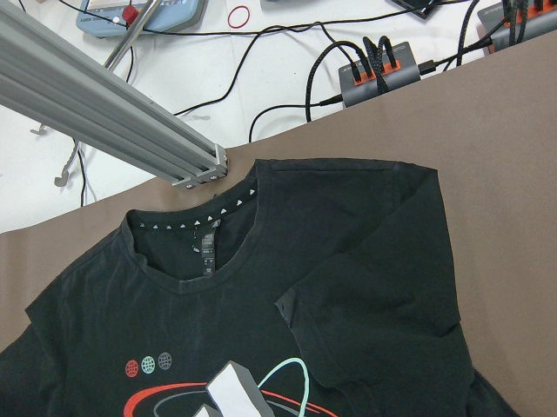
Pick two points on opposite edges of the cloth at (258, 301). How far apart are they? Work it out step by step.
Actual size ≈ 22.2 cm
Edges: (258, 161), (258, 382)
Size in the image = 382 - 161 = 221 px
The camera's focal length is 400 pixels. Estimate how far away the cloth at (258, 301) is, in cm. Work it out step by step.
Distance = focal length × actual size / size in the image = 400 × 22.2 / 221 = 40.2 cm
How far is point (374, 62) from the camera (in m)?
0.427
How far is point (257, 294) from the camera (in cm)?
40.6
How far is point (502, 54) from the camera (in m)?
0.368
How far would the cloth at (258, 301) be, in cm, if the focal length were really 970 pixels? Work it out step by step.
Distance = focal length × actual size / size in the image = 970 × 22.2 / 221 = 97.4 cm
